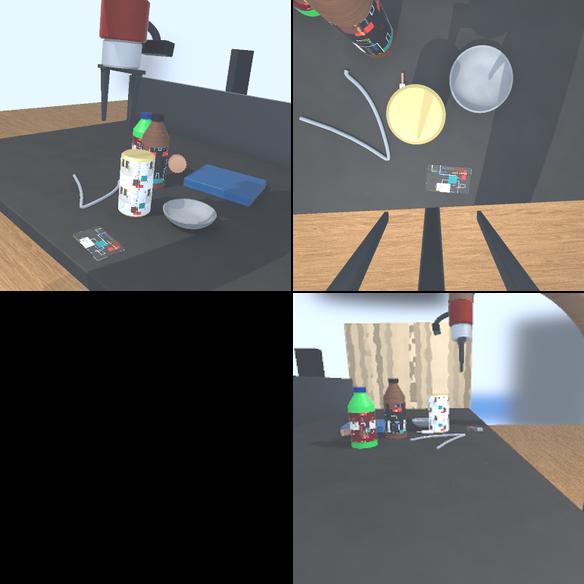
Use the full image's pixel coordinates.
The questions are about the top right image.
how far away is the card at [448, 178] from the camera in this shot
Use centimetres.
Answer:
It's 32.4 cm away.
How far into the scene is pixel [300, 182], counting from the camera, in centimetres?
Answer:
That's 31.7 cm.
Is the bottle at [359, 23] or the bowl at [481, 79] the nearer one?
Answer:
Looks like the bottle.
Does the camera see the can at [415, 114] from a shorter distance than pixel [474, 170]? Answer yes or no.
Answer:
Yes.
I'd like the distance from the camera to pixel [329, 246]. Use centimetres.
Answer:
Its depth is about 126.8 cm.
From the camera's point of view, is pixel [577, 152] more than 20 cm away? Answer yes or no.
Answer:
Yes.
